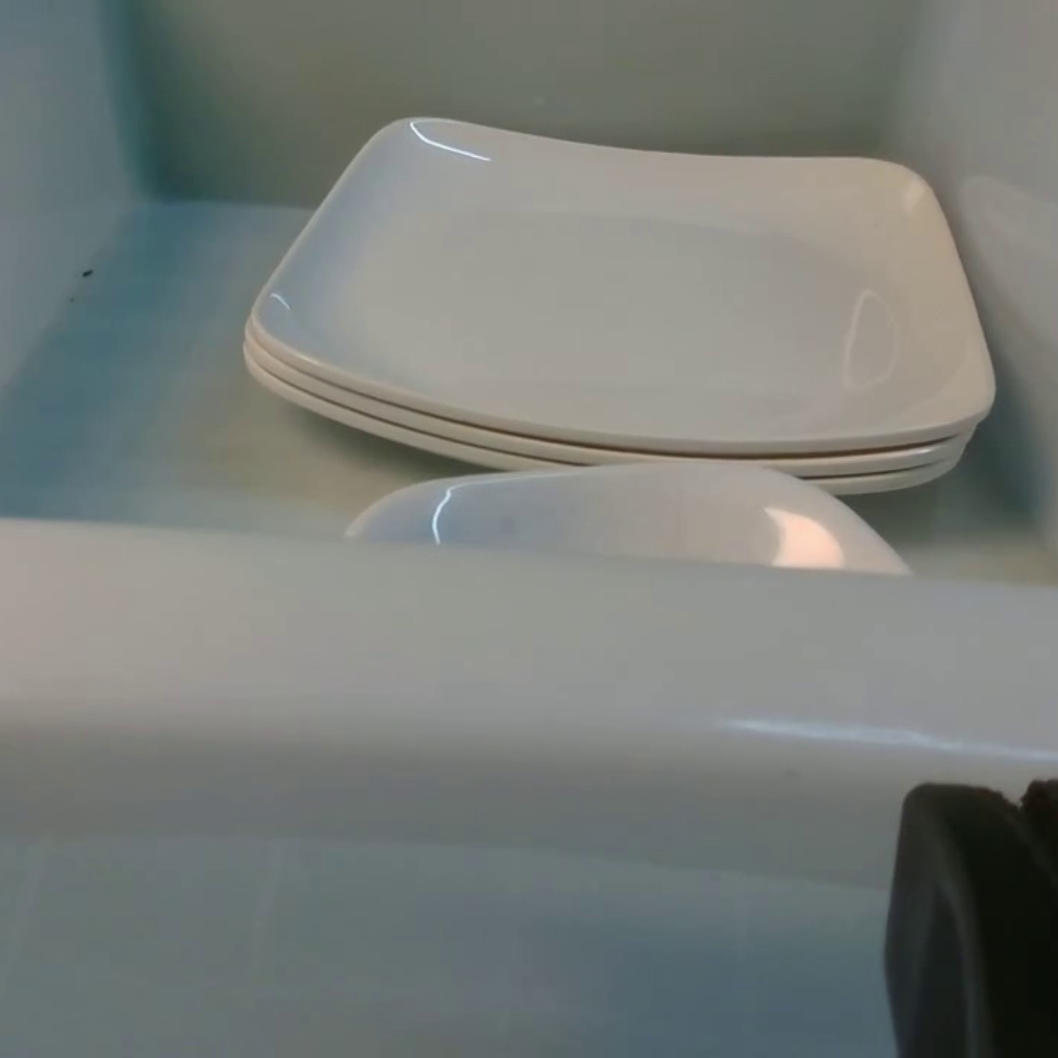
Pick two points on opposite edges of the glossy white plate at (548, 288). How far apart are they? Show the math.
Real span ≈ 23.1 cm
Edge pixels: (282, 261), (979, 325)
Apparent span = √((979 − 282)² + (325 − 261)²) = 700 px
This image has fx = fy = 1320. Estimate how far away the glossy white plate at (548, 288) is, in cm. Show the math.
Depth = focal length × real span / apparent span = 1320 × 23.1 / 700 = 43.6 cm
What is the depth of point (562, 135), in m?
0.573
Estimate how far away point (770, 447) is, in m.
0.369
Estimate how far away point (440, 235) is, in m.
0.496
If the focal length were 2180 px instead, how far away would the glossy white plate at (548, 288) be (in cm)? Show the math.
Depth = focal length × real span / apparent span = 2180 × 23.1 / 700 = 71.9 cm
